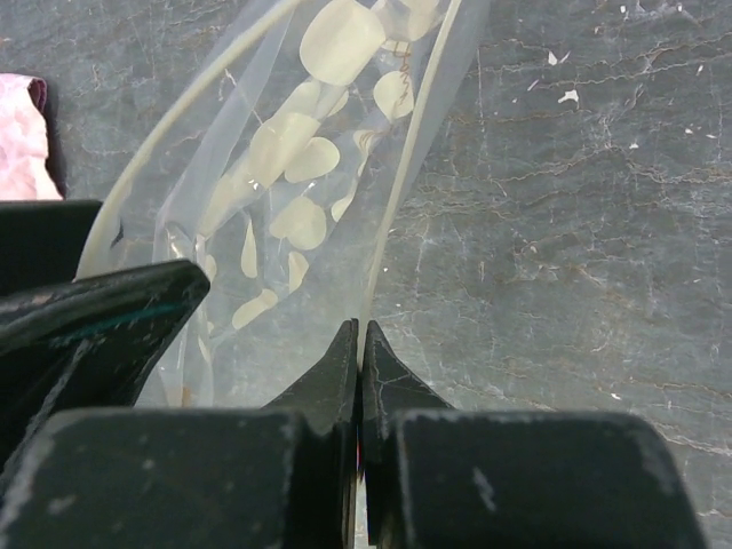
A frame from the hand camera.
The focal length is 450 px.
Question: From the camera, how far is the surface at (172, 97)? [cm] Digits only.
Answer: 37.1

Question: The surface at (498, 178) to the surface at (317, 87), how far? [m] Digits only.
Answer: 0.147

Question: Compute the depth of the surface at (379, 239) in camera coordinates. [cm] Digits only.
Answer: 31.5

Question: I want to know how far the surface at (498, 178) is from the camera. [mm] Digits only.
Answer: 279

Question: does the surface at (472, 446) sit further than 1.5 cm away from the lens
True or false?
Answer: True.

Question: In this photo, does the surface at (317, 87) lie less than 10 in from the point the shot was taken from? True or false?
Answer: False.

